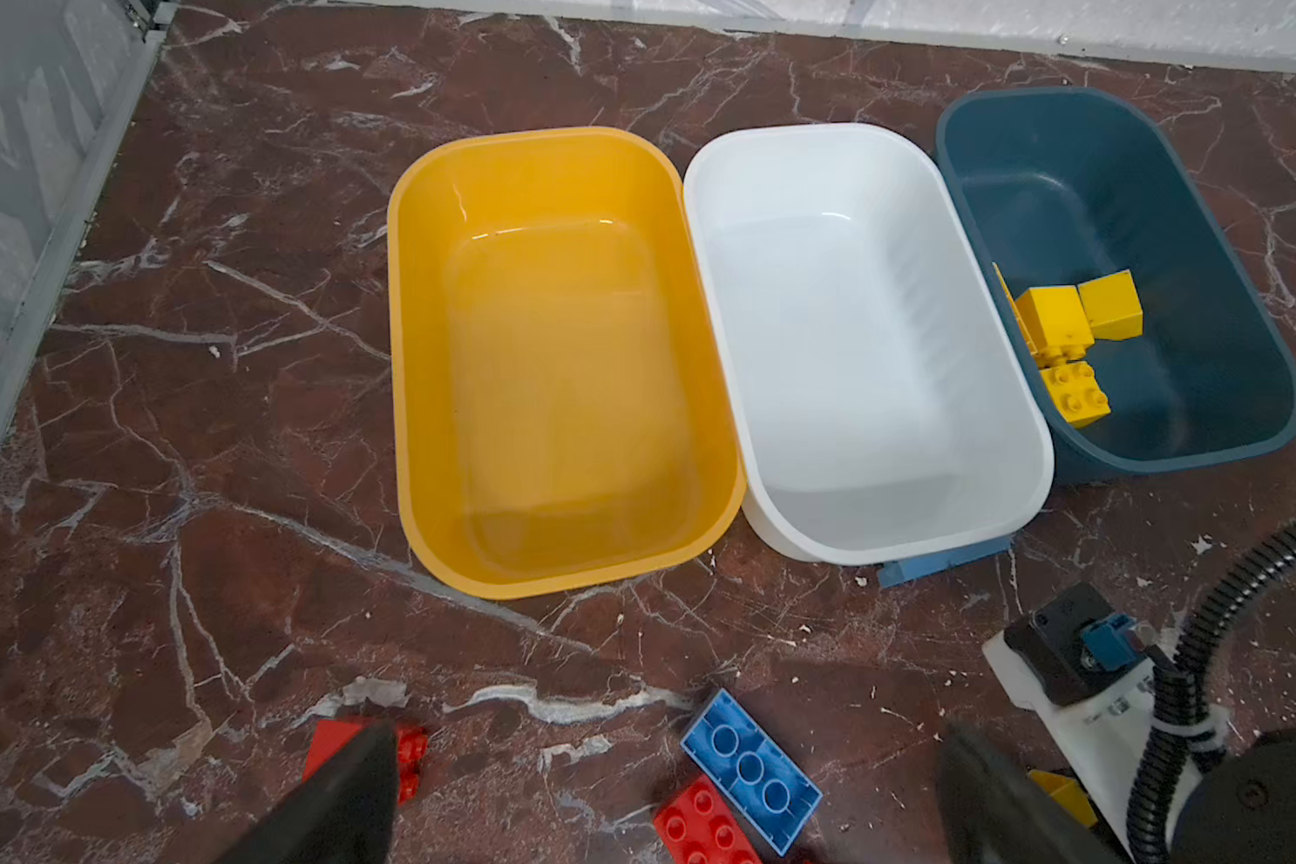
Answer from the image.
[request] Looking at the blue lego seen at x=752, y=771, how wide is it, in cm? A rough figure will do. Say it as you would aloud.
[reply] Three centimetres
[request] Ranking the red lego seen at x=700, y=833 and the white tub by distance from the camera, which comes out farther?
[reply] The white tub
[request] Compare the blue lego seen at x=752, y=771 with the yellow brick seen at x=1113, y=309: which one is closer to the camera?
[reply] The blue lego
